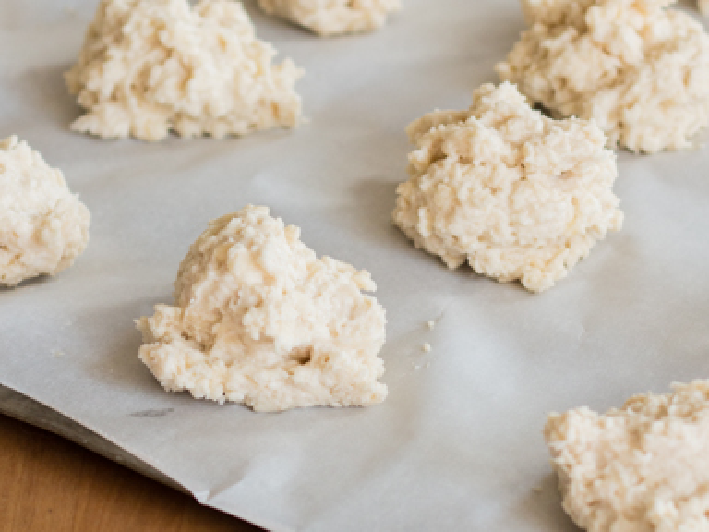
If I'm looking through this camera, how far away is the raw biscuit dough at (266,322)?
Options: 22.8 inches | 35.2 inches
22.8 inches
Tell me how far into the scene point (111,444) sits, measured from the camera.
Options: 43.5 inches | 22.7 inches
22.7 inches
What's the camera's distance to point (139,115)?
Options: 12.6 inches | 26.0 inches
26.0 inches
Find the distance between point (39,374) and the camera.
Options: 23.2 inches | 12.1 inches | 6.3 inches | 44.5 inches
23.2 inches
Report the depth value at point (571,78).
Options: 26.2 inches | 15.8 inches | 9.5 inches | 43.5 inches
26.2 inches
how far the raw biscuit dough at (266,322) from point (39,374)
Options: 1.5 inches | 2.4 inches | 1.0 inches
2.4 inches
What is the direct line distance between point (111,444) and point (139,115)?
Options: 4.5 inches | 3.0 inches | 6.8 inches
4.5 inches
